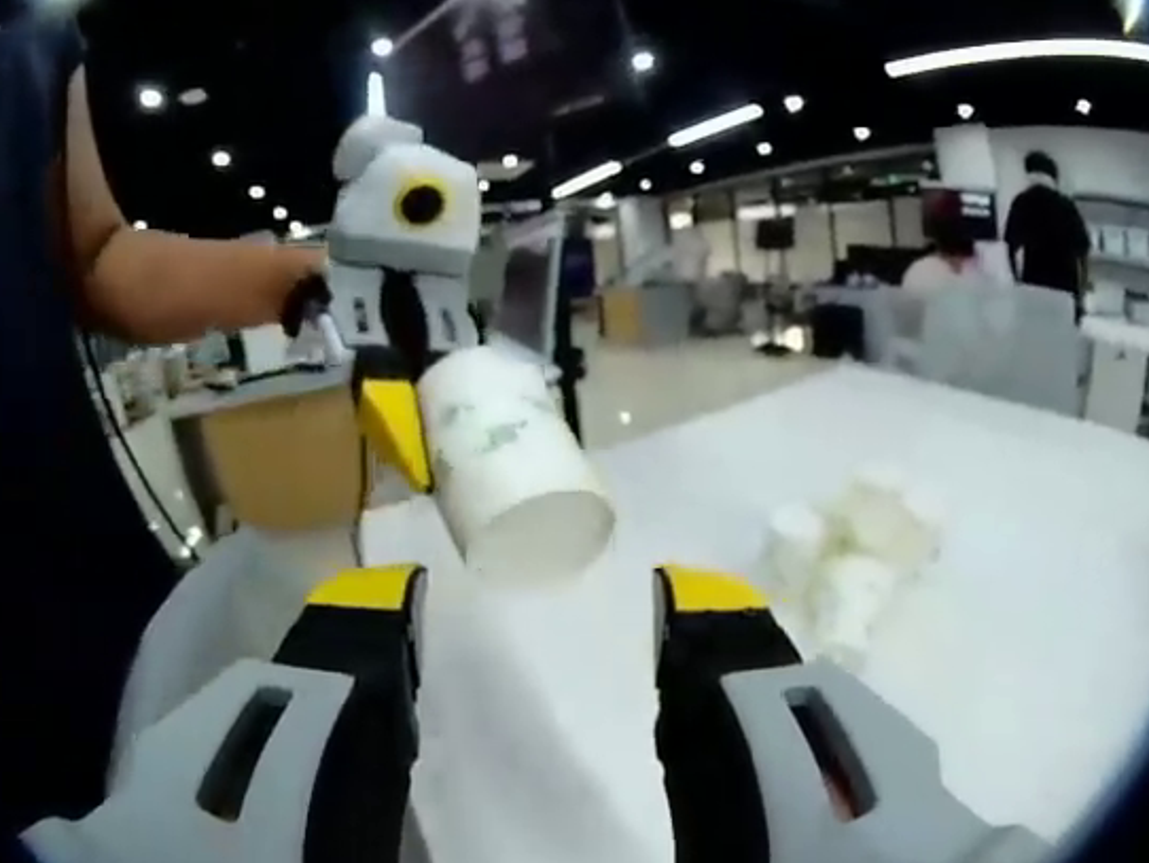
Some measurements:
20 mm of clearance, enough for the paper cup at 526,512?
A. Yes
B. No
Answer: B
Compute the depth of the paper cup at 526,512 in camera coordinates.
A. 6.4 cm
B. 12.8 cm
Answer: B
